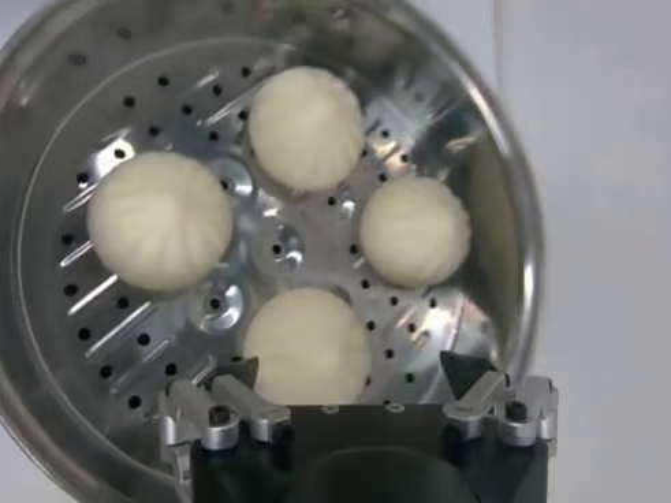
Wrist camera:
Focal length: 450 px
Question: I want to know how far the spot at pixel [585, 187] is from the camera.
Answer: 467 mm

Question: Please tell me the depth of the spot at pixel [641, 271] as seen from the camera.
Answer: 416 mm

Question: What's the z-distance of the spot at pixel [194, 294] from the camera?
Answer: 261 mm

Question: So how far away from us is the spot at pixel [295, 297] in this picture?
Answer: 253 mm

